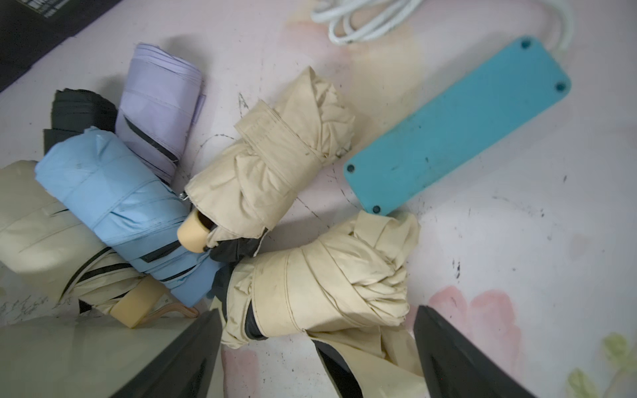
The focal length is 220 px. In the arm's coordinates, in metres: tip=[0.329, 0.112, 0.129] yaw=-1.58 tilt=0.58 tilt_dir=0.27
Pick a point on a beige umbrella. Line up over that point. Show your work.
Beige umbrella: pixel (330, 272)
Spot straight below the gripper: (331, 282)
Error right in the picture ≈ -0.001 m
Error up in the picture ≈ 0.005 m
Picture right, in the arm's axes = (cos(yaw), sin(yaw)) = (cos(-1.58), sin(-1.58)) = (-0.009, -1.000)
Picture up, in the arm's axes = (-sin(yaw), cos(yaw)) = (1.000, -0.009)
Move = error right × picture right + error up × picture up = -0.001 × (-0.009, -1.000) + 0.005 × (1.000, -0.009) = (0.005, 0.001) m
Target = tip + move = (0.329, 0.112) + (0.005, 0.001) = (0.334, 0.113) m
Length of the move = √(0.005² + 0.001²) = 0.005 m
Lined up before the move (within 0.02 m)? 0.005 < 0.02, so yes
